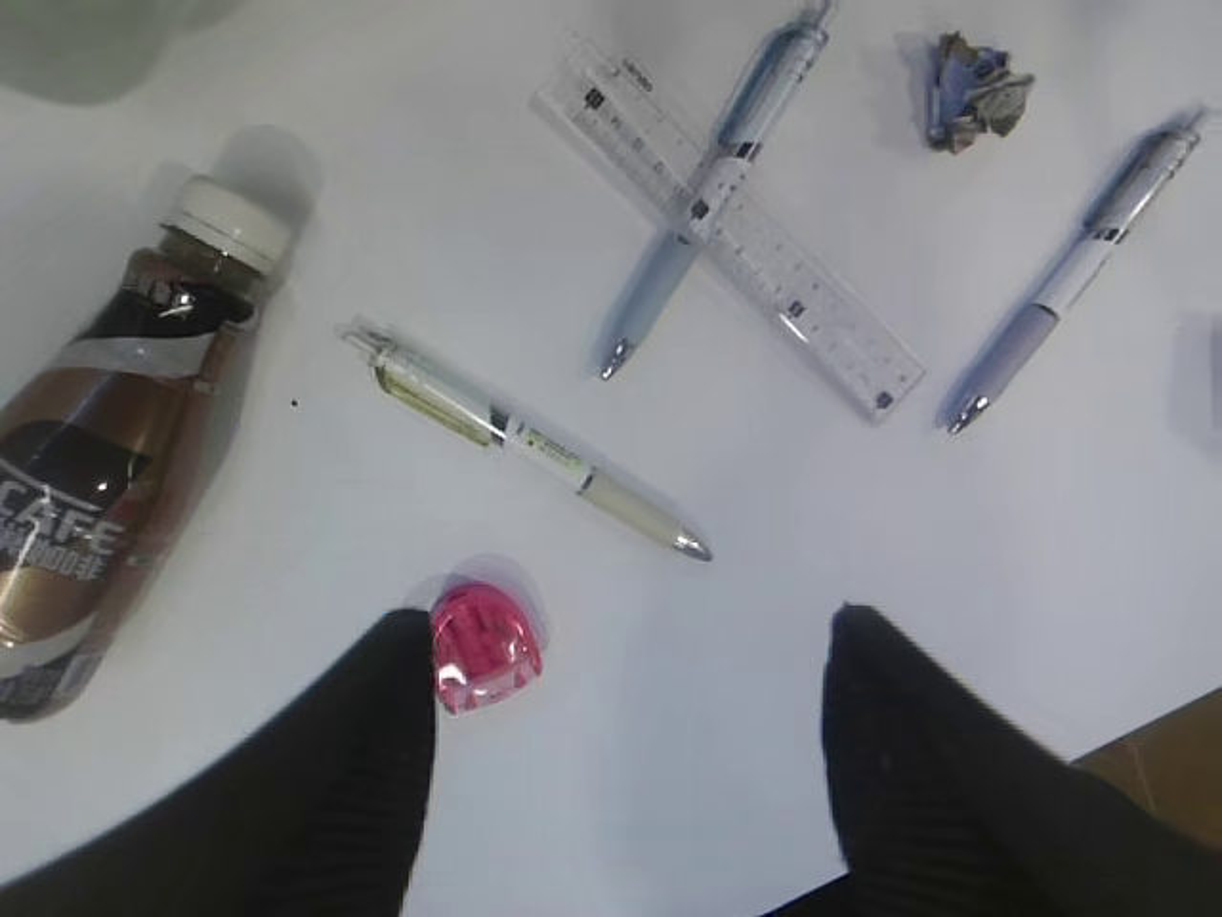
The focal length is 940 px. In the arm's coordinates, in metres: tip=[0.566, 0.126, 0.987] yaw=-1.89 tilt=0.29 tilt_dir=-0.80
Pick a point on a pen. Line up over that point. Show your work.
Pen: at (526, 440)
Going straight down, the gripper lands at: (541, 450)
Offset right in the picture ≈ -0.005 m
Offset up in the picture ≈ 0.003 m
Picture right, in the arm's axes = (cos(yaw), sin(yaw)) = (cos(-1.89), sin(-1.89)) = (-0.314, -0.949)
Picture up, in the arm's axes = (-sin(yaw), cos(yaw)) = (0.949, -0.314)
Move = offset right × picture right + offset up × picture up = -0.005 × (-0.314, -0.949) + 0.003 × (0.949, -0.314) = (0.004, 0.004) m
Target = tip + move = (0.566, 0.126) + (0.004, 0.004) = (0.570, 0.130) m
Distance to move = √(0.004² + 0.004²) = 0.006 m
Lined up before moving (within 0.02 m)? 0.006 < 0.02, so yes
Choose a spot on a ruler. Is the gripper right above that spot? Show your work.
Ruler: at (736, 230)
Going straight down, the gripper lands at: (541, 450)
Offset right in the picture ≈ 0.067 m
Offset up in the picture ≈ 0.076 m
Picture right, in the arm's axes = (cos(yaw), sin(yaw)) = (cos(-1.89), sin(-1.89)) = (-0.314, -0.949)
Picture up, in the arm's axes = (-sin(yaw), cos(yaw)) = (0.949, -0.314)
Move = offset right × picture right + offset up × picture up = 0.067 × (-0.314, -0.949) + 0.076 × (0.949, -0.314) = (0.051, -0.087) m
Target = tip + move = (0.566, 0.126) + (0.051, -0.087) = (0.617, 0.039) m
Distance to move = √(0.051² + (-0.087)²) = 0.101 m
Lined up (within 0.02 m)? 0.101 ≥ 0.02, so no
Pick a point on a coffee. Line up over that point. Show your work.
Coffee: at (115, 497)
Going straight down, the gripper lands at: (541, 450)
Offset right in the picture ≈ -0.121 m
Offset up in the picture ≈ -0.006 m
Picture right, in the arm's axes = (cos(yaw), sin(yaw)) = (cos(-1.89), sin(-1.89)) = (-0.314, -0.949)
Picture up, in the arm's axes = (-sin(yaw), cos(yaw)) = (0.949, -0.314)
Move = offset right × picture right + offset up × picture up = -0.121 × (-0.314, -0.949) + (-0.006) × (0.949, -0.314) = (0.032, 0.117) m
Target = tip + move = (0.566, 0.126) + (0.032, 0.117) = (0.598, 0.243) m
Distance to move = √(0.032² + 0.117²) = 0.121 m
Lined up before moving (within 0.02 m)? 0.121 ≥ 0.02, so no
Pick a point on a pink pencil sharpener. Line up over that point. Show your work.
Pink pencil sharpener: at (484, 646)
Going straight down, the gripper lands at: (541, 450)
Offset right in the picture ≈ -0.020 m
Offset up in the picture ≈ -0.067 m
Picture right, in the arm's axes = (cos(yaw), sin(yaw)) = (cos(-1.89), sin(-1.89)) = (-0.314, -0.949)
Picture up, in the arm's axes = (-sin(yaw), cos(yaw)) = (0.949, -0.314)
Move = offset right × picture right + offset up × picture up = -0.020 × (-0.314, -0.949) + (-0.067) × (0.949, -0.314) = (-0.057, 0.040) m
Target = tip + move = (0.566, 0.126) + (-0.057, 0.040) = (0.509, 0.166) m
Distance to move = √((-0.057)² + 0.040²) = 0.070 m
Lined up before moving (within 0.02 m)? 0.070 ≥ 0.02, so no
